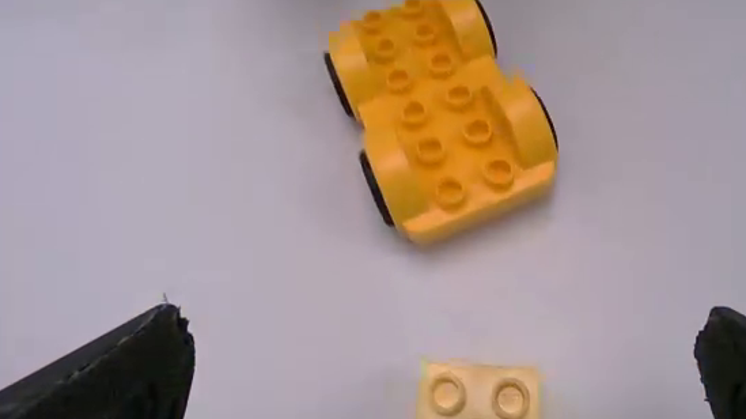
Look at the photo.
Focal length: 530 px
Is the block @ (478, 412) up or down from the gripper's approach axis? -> down
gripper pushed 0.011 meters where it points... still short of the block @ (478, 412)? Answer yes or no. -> yes
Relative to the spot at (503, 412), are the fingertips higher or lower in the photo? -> higher
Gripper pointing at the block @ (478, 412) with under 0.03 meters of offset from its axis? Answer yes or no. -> no
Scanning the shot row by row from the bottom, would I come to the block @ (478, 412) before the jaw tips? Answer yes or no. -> yes
